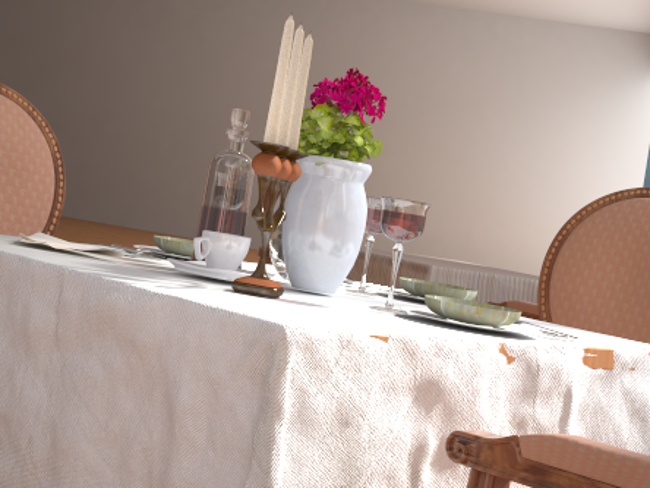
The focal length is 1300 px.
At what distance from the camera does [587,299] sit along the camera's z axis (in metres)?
2.44

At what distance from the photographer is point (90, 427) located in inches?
54.9

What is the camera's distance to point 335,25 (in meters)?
19.3

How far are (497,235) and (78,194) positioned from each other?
6.43 meters

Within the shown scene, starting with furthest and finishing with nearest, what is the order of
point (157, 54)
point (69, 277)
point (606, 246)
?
point (157, 54), point (606, 246), point (69, 277)

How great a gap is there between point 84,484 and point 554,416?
554 millimetres

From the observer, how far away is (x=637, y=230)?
7.92 feet

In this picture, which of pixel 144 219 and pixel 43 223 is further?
pixel 144 219

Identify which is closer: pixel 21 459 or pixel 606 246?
pixel 21 459

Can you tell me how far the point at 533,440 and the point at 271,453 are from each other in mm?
240

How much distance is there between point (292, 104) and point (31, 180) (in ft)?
3.44

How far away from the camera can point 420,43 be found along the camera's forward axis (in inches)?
751

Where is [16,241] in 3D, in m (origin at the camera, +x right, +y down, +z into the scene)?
(-0.42, 0.00, 1.78)

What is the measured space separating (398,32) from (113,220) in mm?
5203

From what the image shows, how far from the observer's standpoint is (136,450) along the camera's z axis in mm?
1347

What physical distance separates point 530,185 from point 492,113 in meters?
1.18

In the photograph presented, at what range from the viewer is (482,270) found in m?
4.04

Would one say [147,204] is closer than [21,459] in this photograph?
No

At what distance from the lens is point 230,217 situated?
1724mm

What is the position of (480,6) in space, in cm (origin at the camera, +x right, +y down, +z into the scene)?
(224, -341, 1854)

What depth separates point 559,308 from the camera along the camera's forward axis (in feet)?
8.13

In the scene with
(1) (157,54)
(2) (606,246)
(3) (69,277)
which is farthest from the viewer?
(1) (157,54)

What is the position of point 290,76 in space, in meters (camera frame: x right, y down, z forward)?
(-0.04, -0.20, 1.51)
